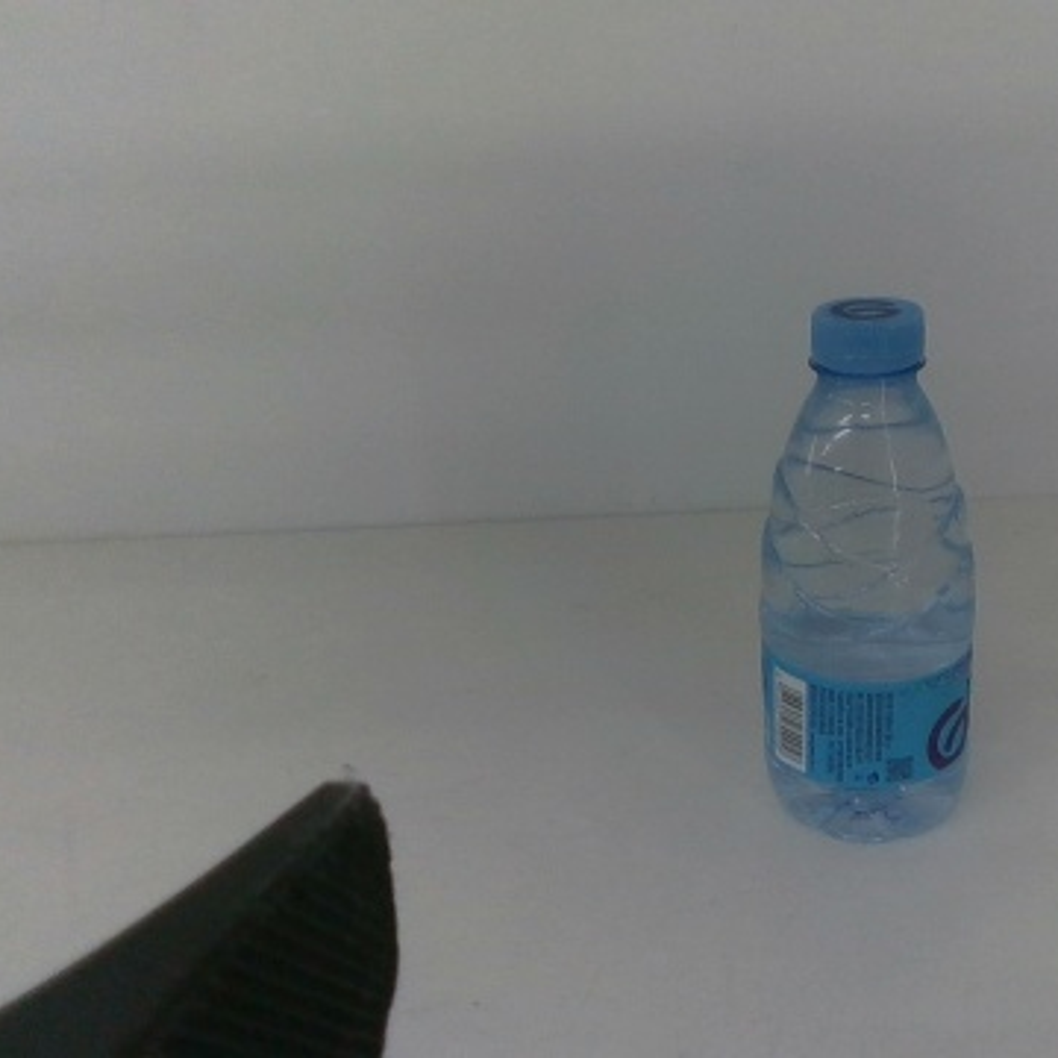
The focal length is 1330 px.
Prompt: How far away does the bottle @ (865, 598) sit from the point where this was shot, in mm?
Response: About 390mm from the camera.

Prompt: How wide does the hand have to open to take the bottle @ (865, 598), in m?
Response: About 0.062m, judging by the image.

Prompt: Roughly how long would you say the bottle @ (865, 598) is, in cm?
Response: Maybe 16.9cm.

